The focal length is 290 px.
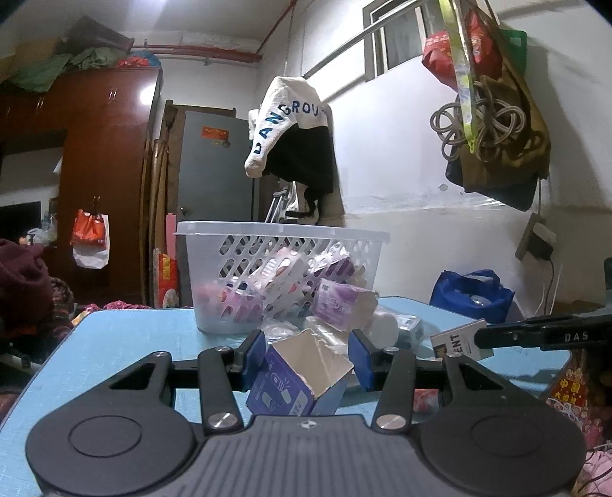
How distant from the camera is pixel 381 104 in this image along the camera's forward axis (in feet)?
3.58

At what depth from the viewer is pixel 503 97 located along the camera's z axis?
0.43 meters

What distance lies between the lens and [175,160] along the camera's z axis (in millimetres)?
2341

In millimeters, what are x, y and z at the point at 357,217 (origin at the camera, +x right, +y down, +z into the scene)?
(240, -252, 1299)

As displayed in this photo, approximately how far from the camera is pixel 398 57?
40.94 inches

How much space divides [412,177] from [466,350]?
928 mm

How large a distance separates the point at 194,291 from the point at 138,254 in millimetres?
2093

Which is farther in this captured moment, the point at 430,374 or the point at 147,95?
the point at 147,95

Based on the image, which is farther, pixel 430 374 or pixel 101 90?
pixel 101 90

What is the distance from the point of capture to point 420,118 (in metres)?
0.91

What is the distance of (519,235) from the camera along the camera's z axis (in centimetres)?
62.8

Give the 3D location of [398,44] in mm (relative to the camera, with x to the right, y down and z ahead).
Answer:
(462, -1133, 1028)

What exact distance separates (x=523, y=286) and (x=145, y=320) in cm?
86.1

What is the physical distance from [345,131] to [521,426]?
4.940 ft

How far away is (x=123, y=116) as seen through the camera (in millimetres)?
1733

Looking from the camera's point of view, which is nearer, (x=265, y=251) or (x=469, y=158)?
(x=265, y=251)

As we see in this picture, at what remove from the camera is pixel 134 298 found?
79.36 inches

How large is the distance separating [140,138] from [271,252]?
2.28 m

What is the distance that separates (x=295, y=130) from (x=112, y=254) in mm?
1701

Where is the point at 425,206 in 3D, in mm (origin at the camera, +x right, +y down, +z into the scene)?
(428, -232, 939)

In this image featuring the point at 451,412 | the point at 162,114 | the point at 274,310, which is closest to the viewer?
the point at 451,412

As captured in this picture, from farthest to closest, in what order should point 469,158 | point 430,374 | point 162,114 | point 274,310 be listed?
point 162,114
point 469,158
point 274,310
point 430,374

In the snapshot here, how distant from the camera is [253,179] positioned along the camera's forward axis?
2.72 metres
